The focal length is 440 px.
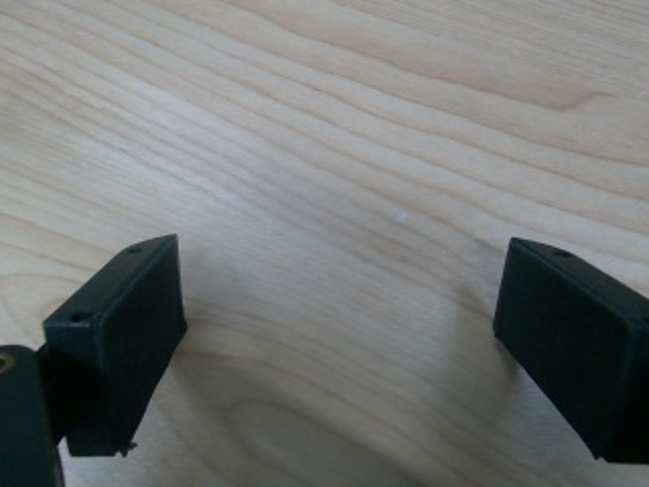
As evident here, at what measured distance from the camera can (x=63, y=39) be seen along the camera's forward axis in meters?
0.143

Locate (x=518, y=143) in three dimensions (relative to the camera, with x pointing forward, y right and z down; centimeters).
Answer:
(13.2, 5.6, -2.9)

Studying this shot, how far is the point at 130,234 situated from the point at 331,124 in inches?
2.57

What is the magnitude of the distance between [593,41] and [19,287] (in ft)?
0.618

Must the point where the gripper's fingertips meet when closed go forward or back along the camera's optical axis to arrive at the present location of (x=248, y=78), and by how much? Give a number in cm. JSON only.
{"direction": "forward", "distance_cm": 2.5}

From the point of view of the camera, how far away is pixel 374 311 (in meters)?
0.110

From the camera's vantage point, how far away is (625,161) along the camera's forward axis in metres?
0.131

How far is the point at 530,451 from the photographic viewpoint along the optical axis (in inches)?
3.89

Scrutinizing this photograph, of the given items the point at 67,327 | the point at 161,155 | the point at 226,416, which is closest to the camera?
the point at 67,327

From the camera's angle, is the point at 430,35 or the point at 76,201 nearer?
the point at 76,201

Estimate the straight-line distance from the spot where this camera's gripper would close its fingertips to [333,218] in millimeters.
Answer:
15

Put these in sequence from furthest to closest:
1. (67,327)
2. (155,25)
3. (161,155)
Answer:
(155,25), (161,155), (67,327)

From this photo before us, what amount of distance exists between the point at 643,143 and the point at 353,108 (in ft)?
0.278

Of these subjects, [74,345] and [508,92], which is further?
[508,92]

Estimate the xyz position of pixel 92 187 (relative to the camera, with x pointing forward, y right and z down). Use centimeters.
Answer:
(12.0, -6.6, -1.6)

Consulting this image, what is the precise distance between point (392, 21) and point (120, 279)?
0.417 feet

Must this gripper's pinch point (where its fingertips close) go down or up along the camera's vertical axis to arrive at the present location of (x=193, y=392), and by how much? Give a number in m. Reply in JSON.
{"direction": "down", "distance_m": 0.028}

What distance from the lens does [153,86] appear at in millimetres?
135

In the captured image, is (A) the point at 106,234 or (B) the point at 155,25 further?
(B) the point at 155,25

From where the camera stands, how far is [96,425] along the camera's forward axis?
2.49 inches

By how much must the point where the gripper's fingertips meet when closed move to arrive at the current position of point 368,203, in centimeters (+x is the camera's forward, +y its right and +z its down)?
(0.9, 1.0, -1.7)

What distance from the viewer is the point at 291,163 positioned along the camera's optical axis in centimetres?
12.6

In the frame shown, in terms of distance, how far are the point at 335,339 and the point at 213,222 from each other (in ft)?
0.147

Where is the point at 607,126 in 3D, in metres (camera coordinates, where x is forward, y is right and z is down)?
(0.136, 0.084, -0.035)

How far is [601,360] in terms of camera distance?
0.068 meters

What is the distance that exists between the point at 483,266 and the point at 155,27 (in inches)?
5.12

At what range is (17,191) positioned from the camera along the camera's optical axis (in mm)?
119
